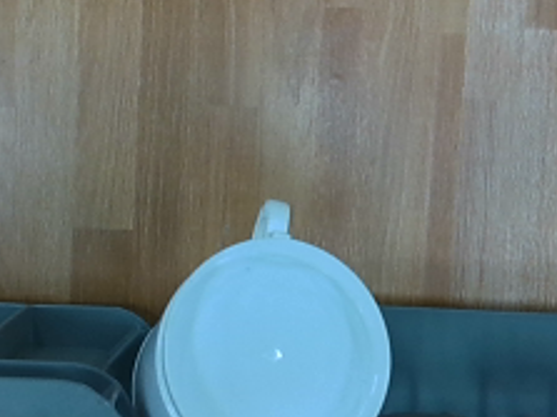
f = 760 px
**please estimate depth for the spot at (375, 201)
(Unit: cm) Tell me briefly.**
From the lens, the spot at (375, 201) is about 35.2 cm away.

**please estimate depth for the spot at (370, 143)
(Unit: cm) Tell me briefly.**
From the lens, the spot at (370, 143) is about 34.9 cm away.

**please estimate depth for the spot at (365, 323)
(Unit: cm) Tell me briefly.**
From the lens, the spot at (365, 323) is about 22.3 cm away.

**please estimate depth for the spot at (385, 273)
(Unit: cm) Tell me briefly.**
From the lens, the spot at (385, 273) is about 35.4 cm away.

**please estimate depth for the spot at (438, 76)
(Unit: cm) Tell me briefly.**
From the lens, the spot at (438, 76) is about 34.9 cm away.

